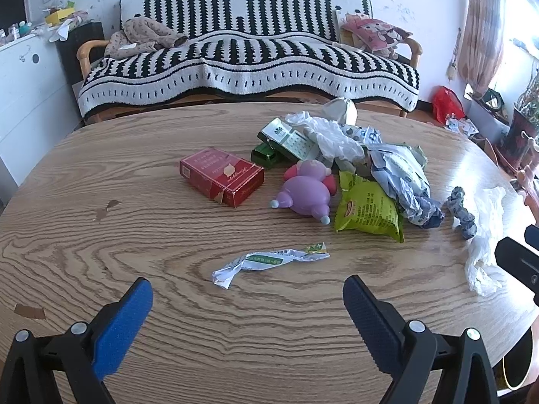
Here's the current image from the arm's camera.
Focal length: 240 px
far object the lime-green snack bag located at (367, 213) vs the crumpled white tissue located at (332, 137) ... crumpled white tissue
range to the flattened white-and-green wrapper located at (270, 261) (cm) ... 20.7
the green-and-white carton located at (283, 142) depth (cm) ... 28.2
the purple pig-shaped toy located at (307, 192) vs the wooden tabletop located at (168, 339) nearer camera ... wooden tabletop
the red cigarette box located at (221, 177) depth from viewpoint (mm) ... 264
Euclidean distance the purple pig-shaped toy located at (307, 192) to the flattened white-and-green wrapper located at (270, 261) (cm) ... 8.2
